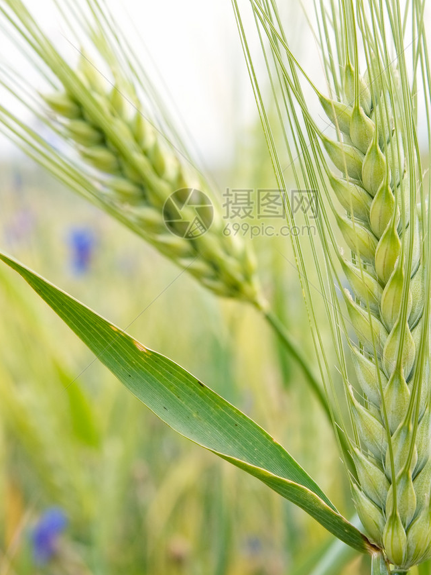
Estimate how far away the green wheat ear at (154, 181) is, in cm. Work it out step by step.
Edge pixels: (74, 74), (262, 309)
Physical size ≈ 6.1 cm
Apparent size = sqrt((262 - 74)^2 + (309 - 74)^2) = 301 px
Focal length ≈ 1360 px
Distance = focal length * physical size / apparent size = 1360 * 6.1 / 301 = 27.6 cm
